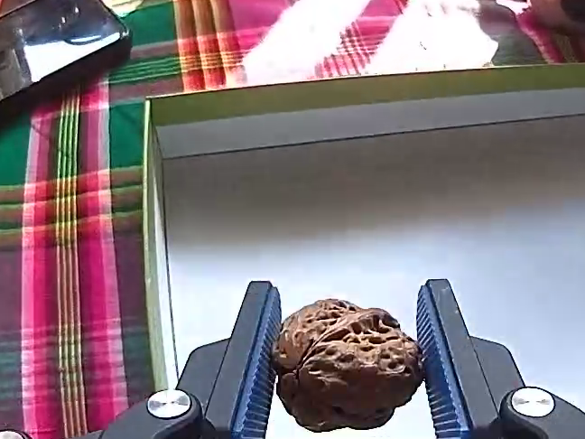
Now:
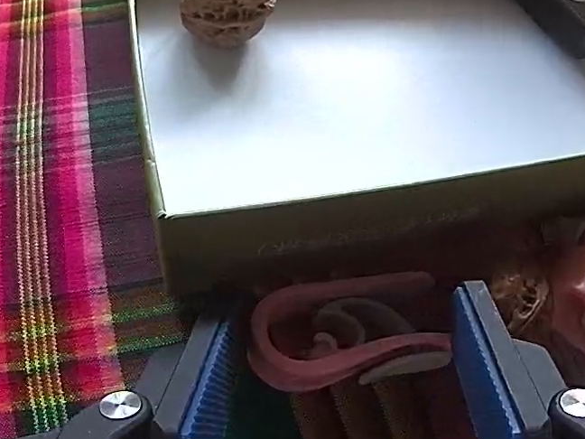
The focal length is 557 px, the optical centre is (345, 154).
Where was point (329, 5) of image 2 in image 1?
[356, 206]
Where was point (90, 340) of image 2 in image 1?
out of view
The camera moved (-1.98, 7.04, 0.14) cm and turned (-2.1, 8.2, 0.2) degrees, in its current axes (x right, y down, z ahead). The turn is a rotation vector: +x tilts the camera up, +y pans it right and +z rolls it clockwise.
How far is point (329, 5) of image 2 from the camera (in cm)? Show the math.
Same point in image 1: (356, 206)
Lens distortion: small
Corrected for the turn = (356, 206) rotated by (2.1, -8.2, -0.2) degrees = (276, 186)
Parallax in y = 186 - 5 = 181 px
Pixels from centre = 186 - 154 = 32 px
Depth = (focal length × move down - pixels from centre × move ahead) / parallax = (557 × 7.04 - 32 × 0.14) / 181 = (3921.28 - 4.48) / 181 = 3916.8 / 181 = 21.6 cm
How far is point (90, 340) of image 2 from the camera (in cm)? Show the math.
Same point in image 1: out of view, so can't triangulate
Estimated depth ≈ 11.8 cm
